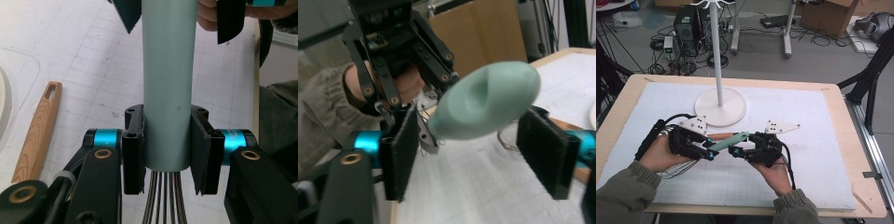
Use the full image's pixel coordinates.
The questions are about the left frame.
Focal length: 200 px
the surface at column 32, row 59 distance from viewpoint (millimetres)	265
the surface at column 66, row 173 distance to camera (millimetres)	67
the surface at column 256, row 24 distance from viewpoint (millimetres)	322
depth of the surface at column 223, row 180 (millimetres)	217
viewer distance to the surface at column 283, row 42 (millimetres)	1234
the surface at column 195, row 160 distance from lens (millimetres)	87
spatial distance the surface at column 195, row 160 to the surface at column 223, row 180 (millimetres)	153
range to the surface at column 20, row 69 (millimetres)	257
